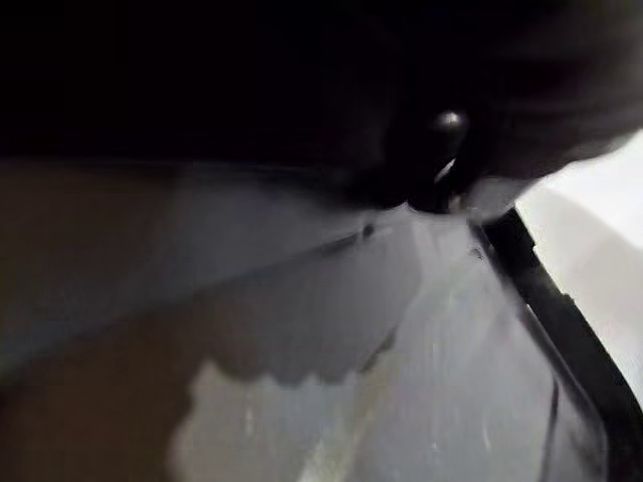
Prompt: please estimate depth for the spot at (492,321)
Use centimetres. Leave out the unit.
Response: 13.7

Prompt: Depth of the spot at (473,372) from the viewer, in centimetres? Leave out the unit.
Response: 11.7

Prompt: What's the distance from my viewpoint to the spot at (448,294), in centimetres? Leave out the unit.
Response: 11.8

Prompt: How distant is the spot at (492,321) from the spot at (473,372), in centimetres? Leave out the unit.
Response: 3.1

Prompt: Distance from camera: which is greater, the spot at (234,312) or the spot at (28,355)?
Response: spot at (234,312)

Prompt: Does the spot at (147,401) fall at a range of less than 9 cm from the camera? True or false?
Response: true

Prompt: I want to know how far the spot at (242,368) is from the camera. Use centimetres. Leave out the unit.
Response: 6.1

